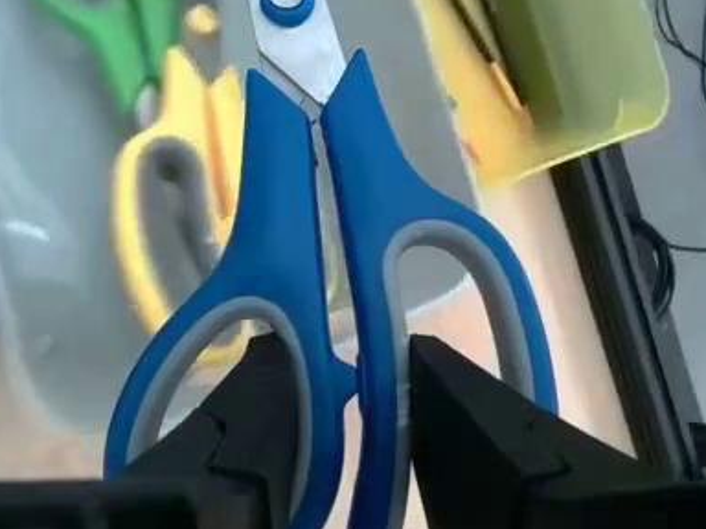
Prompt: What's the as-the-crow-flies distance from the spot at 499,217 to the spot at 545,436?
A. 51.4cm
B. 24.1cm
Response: B. 24.1cm

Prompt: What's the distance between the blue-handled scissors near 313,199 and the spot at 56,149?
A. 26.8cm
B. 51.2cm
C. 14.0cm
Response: C. 14.0cm

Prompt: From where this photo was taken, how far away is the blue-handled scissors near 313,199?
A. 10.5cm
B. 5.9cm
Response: A. 10.5cm

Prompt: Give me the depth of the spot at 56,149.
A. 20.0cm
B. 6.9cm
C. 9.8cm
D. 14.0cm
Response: A. 20.0cm

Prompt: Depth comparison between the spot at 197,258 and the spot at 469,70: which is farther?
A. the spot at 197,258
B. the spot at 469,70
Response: B. the spot at 469,70

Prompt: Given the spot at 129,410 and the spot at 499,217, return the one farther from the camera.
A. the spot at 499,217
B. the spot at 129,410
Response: A. the spot at 499,217

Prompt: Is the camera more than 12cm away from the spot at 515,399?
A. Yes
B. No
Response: B. No

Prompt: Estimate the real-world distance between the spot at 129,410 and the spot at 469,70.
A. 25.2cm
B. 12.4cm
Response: A. 25.2cm

